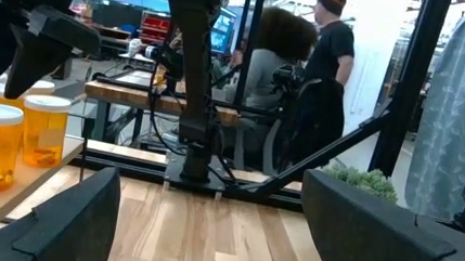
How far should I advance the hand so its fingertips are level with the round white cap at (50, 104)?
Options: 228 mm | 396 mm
228 mm

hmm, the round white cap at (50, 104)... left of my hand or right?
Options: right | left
left

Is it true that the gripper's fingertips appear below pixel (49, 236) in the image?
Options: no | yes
no

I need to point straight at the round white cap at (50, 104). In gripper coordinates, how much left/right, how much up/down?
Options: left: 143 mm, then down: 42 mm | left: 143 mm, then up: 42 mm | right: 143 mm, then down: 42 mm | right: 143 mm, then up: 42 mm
left: 143 mm, then down: 42 mm

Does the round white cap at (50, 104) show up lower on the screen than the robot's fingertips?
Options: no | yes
no

